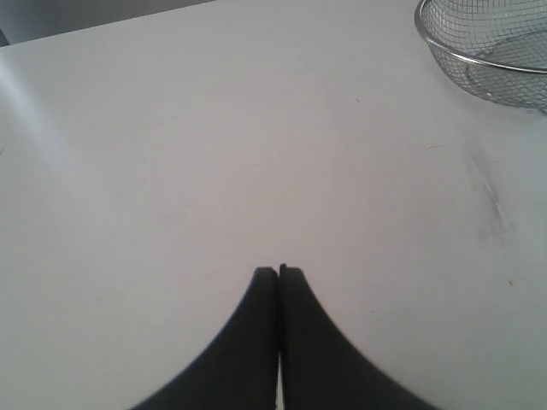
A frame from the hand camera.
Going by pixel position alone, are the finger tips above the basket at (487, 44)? no
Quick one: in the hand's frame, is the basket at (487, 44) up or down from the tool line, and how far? up by 2.2 in
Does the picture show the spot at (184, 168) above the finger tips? yes
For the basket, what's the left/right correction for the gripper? right by 8.4 in
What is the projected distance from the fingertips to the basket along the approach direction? ~13.5 in
